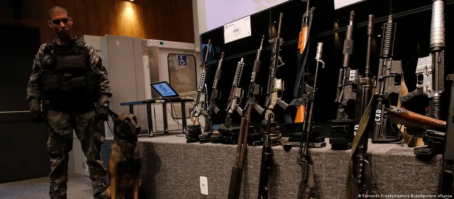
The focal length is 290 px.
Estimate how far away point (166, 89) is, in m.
3.234
